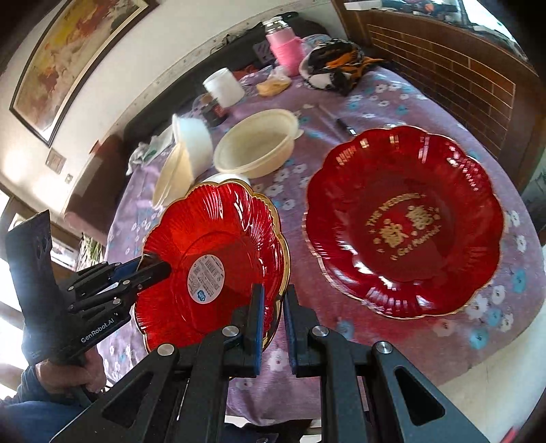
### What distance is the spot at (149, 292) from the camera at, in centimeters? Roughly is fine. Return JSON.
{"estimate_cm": 17}

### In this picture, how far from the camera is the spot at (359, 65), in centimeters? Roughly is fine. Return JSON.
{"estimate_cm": 30}

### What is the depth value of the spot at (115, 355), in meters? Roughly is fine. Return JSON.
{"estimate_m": 0.30}

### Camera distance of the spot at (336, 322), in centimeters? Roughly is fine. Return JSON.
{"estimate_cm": 18}

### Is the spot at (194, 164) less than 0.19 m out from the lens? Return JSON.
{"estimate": false}

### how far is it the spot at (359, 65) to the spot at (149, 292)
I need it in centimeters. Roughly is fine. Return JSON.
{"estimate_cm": 53}

